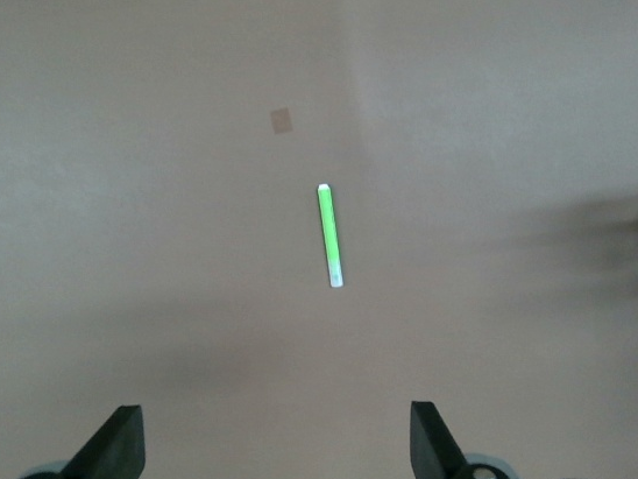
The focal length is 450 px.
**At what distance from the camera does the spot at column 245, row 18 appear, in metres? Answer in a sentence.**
The spot at column 245, row 18 sits 0.565 metres from the camera.

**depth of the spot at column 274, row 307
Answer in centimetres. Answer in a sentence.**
Looking through the camera, the spot at column 274, row 307 is about 59.5 centimetres away.

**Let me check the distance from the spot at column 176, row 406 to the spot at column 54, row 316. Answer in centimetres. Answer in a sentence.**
Between the spot at column 176, row 406 and the spot at column 54, row 316, the distance is 20.5 centimetres.

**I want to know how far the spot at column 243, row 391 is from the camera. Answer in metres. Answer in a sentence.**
Seen from the camera, the spot at column 243, row 391 lies at a depth of 0.604 metres.

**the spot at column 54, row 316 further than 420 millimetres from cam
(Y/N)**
Y

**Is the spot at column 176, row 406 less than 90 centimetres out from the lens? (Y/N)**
Y

